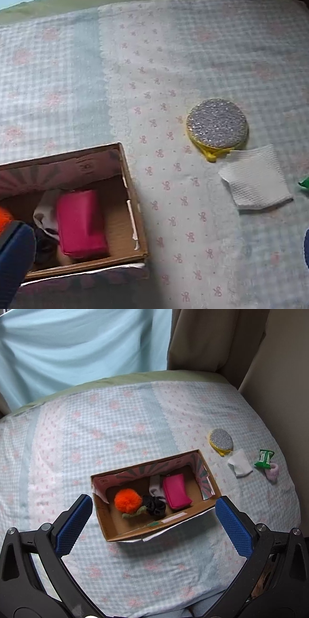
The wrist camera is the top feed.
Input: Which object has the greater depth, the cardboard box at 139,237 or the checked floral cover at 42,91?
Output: checked floral cover
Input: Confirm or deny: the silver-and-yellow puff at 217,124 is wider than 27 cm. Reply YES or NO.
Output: NO.
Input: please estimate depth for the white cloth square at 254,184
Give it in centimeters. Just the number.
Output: 50.7
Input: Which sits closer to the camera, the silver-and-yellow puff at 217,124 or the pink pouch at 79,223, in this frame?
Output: pink pouch
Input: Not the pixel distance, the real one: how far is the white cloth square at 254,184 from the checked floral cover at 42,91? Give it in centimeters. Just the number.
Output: 44.5
